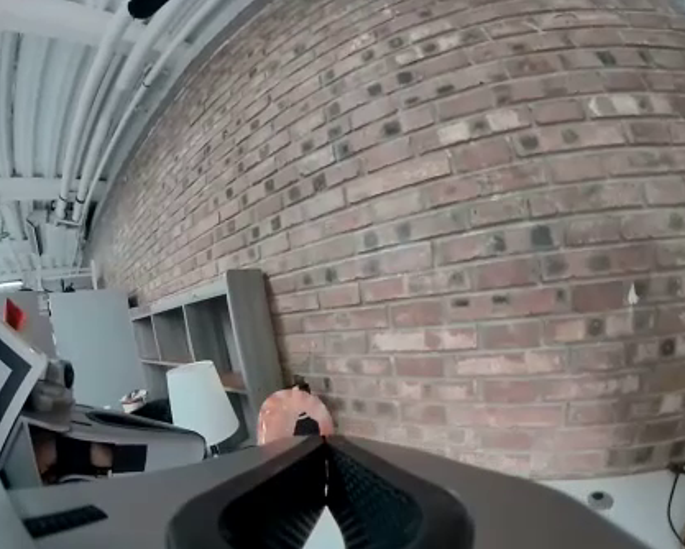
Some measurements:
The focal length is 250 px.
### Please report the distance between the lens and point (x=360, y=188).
55.8 cm.

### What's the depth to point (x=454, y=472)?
6.2 cm.

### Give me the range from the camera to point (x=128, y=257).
134.5 cm.

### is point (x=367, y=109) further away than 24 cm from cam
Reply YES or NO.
YES.

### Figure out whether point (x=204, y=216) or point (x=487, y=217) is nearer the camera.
Point (x=487, y=217).

